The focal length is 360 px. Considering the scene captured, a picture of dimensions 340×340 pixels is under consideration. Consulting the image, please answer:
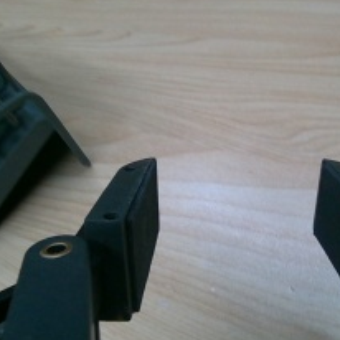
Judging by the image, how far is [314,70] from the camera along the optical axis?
8.37 inches

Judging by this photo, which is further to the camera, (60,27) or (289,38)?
(60,27)

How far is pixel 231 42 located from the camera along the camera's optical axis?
25.4 cm

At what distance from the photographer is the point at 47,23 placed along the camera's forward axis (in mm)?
358

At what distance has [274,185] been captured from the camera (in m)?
0.172

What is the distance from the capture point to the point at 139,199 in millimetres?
85

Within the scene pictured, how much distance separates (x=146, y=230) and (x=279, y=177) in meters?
0.105

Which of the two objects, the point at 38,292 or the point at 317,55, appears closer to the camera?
the point at 38,292

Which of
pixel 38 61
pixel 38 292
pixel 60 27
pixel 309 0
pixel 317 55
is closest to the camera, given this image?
pixel 38 292

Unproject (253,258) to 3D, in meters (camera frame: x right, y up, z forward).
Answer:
(0.037, -0.039, 0.154)

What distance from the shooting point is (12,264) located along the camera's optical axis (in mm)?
193

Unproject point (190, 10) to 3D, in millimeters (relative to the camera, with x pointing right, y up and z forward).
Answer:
(18, 132, 298)

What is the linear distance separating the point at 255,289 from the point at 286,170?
0.062 metres

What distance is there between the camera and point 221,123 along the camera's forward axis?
20.9 centimetres

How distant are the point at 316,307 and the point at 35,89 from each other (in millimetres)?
252

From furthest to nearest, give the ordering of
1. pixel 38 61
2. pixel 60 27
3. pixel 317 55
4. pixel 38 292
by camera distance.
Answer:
pixel 60 27 → pixel 38 61 → pixel 317 55 → pixel 38 292

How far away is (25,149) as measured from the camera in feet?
0.625

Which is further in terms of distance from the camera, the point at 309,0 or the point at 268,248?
the point at 309,0

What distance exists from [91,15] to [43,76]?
8.6cm

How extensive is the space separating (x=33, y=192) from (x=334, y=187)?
179 mm

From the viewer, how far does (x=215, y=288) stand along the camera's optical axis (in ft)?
0.498

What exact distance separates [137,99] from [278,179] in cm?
11.5

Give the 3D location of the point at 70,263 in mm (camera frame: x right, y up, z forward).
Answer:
(-18, -17, 67)
